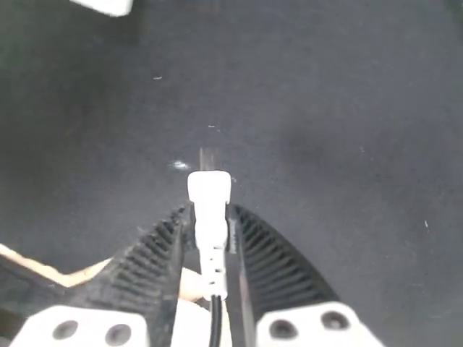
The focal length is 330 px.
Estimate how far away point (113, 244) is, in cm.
20.7
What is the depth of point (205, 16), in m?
0.16
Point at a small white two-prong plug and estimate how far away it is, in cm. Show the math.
Location: (210, 191)
Edge pixels: (209, 170), (209, 298)
Size in the image = 298 - 170 = 128 px
True size ≈ 5.0 cm
Distance from the camera = focal length * true size / size in the image = 330 * 5.0 / 128 = 12.9 cm
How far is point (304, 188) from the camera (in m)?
0.19
